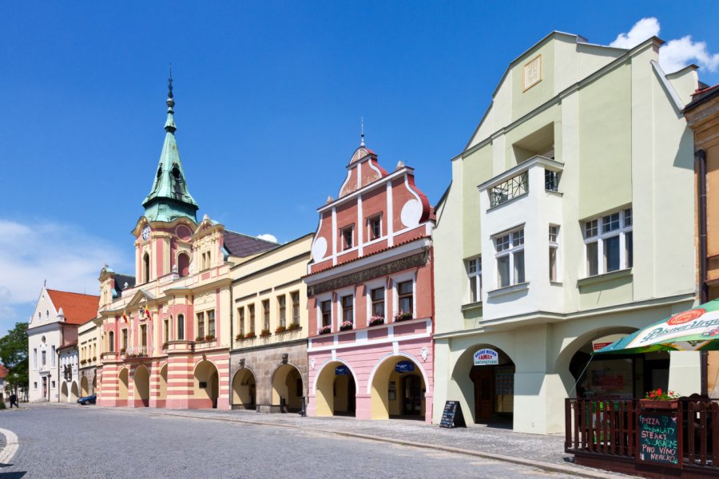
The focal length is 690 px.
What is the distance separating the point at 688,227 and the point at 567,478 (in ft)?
22.2

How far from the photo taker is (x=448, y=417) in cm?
2158

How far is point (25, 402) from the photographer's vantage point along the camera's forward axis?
76.2 metres

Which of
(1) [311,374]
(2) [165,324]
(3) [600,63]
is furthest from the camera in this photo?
(2) [165,324]

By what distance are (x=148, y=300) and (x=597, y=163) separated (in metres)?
38.2

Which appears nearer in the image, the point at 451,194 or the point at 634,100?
the point at 634,100

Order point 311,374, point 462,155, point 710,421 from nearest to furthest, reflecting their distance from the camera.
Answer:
point 710,421 < point 462,155 < point 311,374

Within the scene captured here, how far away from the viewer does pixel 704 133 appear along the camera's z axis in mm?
14977

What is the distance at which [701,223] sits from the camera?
14.7m

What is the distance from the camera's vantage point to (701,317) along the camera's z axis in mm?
10555

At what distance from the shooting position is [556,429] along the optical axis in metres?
18.4

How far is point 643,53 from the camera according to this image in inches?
661

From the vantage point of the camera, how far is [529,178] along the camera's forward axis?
1862 cm

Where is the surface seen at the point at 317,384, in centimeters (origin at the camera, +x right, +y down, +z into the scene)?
(-184, 635, 3036)

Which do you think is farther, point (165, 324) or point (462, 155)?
point (165, 324)

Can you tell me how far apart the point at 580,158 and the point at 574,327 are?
4478mm

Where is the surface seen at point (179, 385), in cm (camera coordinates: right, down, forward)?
(-1105, 895, 4253)

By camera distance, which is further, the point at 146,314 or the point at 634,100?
the point at 146,314

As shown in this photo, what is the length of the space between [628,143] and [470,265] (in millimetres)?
7180

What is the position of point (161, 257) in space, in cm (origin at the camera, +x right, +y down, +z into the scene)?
(-1434, 130, 5028)

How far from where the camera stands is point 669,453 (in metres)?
10.5

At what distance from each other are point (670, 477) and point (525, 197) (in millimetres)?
9591

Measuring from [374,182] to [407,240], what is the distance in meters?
3.31
